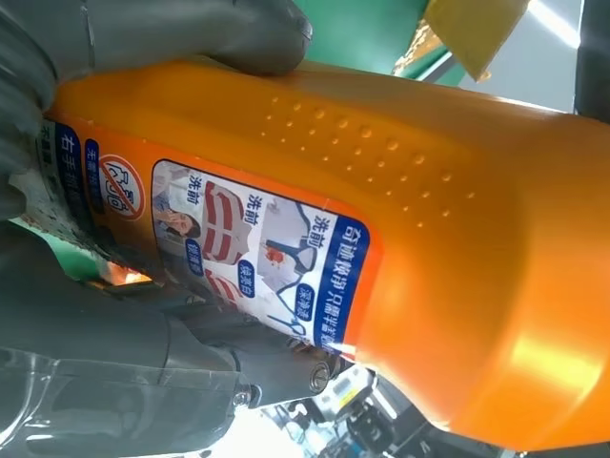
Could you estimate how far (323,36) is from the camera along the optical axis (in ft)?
1.515

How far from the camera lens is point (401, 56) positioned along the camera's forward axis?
615 mm

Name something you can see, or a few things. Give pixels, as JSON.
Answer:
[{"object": "blue-edged label", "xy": [259, 248]}, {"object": "orange bottle", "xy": [488, 239]}]

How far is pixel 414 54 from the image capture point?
0.634 meters

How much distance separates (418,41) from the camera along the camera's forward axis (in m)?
0.608

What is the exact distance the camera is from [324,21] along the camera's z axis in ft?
1.446

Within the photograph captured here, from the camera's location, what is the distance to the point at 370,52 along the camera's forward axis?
0.551m
